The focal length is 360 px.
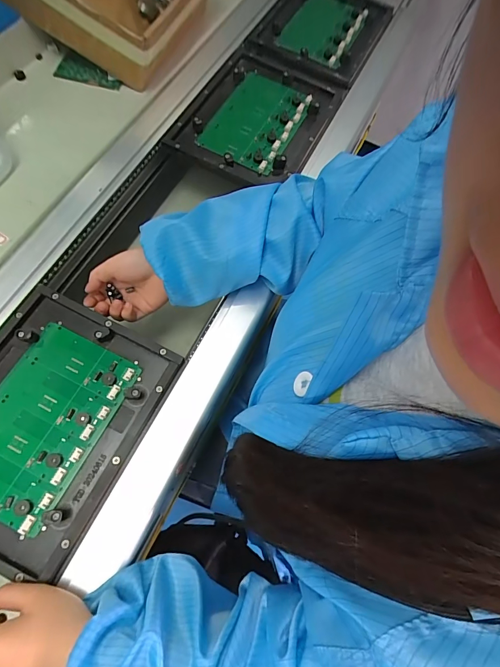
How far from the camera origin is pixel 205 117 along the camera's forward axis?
1.838 feet

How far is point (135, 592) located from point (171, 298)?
279mm

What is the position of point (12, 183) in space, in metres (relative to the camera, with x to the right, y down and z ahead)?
(-0.295, -0.187, 0.449)

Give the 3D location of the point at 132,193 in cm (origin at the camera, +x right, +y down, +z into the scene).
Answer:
(-17.2, -20.5, 52.9)

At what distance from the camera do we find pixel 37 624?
27.8cm

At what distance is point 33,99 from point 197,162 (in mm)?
301

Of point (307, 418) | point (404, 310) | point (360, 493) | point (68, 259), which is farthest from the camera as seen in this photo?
point (68, 259)

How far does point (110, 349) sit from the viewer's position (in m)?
0.407

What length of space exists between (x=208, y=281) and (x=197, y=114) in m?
0.311

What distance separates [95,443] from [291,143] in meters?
0.491

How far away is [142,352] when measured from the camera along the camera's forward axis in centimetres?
40.9

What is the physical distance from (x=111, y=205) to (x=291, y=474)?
42.9cm

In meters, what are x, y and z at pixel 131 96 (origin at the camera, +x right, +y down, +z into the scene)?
(-0.182, -0.365, 0.556)

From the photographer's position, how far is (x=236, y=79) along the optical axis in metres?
0.600

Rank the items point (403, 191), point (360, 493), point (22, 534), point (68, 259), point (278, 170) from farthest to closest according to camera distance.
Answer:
1. point (278, 170)
2. point (68, 259)
3. point (22, 534)
4. point (403, 191)
5. point (360, 493)

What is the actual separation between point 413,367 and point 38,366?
37.0cm

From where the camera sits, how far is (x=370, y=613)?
0.178 metres

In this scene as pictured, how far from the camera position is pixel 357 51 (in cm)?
64.3

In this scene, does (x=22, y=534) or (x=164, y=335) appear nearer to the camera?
(x=22, y=534)

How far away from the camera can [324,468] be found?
208 mm

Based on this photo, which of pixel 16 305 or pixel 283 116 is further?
pixel 283 116

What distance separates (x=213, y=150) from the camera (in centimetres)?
53.5

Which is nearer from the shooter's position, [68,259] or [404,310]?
[404,310]
